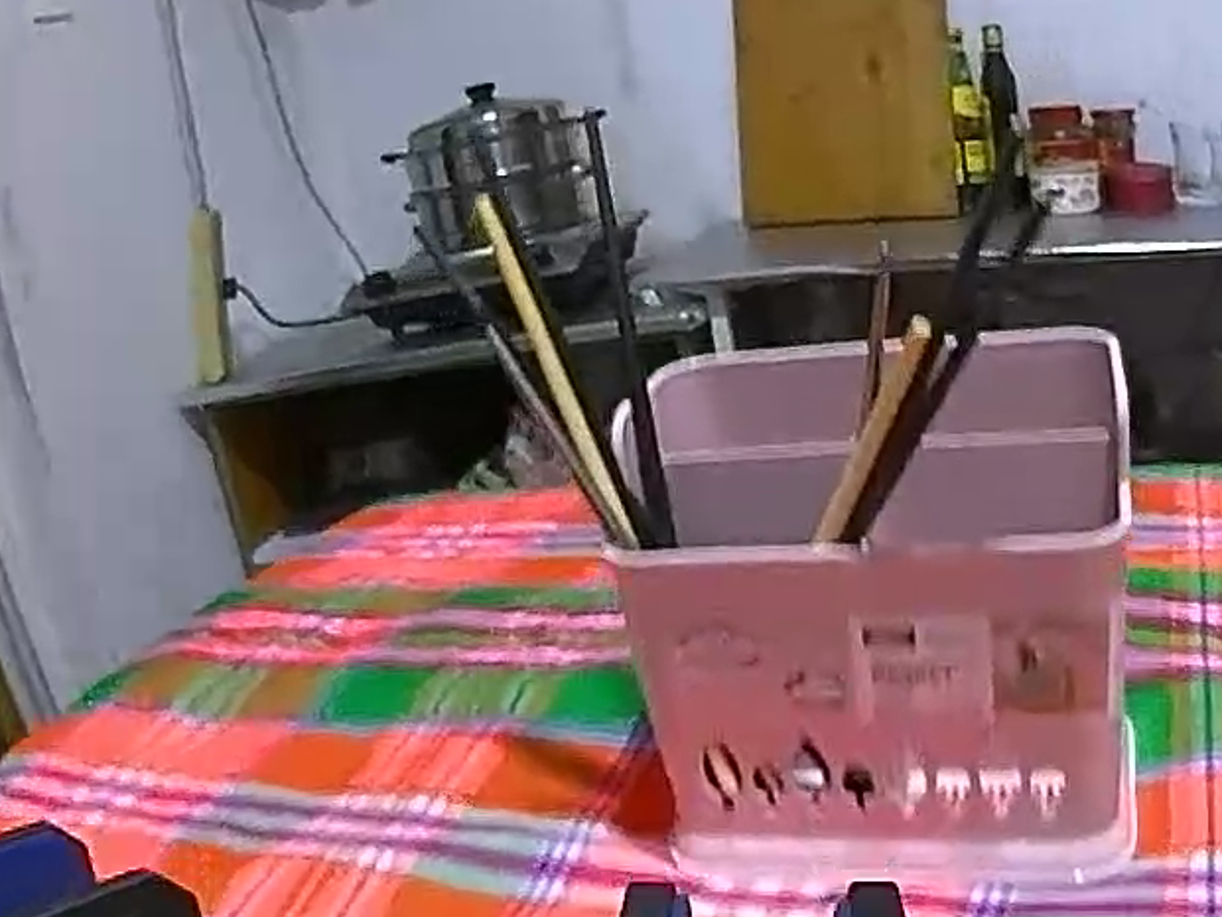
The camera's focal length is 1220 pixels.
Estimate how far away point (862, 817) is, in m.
0.362
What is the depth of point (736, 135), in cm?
172.2
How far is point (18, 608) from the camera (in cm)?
133.1
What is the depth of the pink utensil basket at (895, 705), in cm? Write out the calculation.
Real span ≈ 13.8 cm
Edges: (624, 610), (1123, 602)
Span in the image = √((1123 − 624)² + (610 − 602)²) = 499 px
Distance = focal length × real span ÷ span in the image = 1220 × 13.8 ÷ 499 = 33.7 cm
